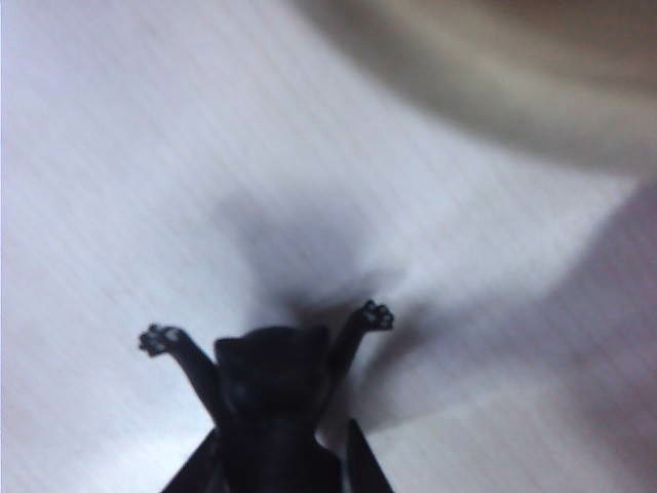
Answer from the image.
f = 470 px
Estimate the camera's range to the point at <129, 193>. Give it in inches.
3.6 inches
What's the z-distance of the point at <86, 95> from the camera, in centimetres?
8.5 centimetres
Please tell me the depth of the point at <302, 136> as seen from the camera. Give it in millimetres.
84 millimetres
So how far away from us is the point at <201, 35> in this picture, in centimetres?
7.9 centimetres
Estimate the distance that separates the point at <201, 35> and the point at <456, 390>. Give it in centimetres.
8.6 centimetres
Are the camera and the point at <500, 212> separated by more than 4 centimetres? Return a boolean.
True
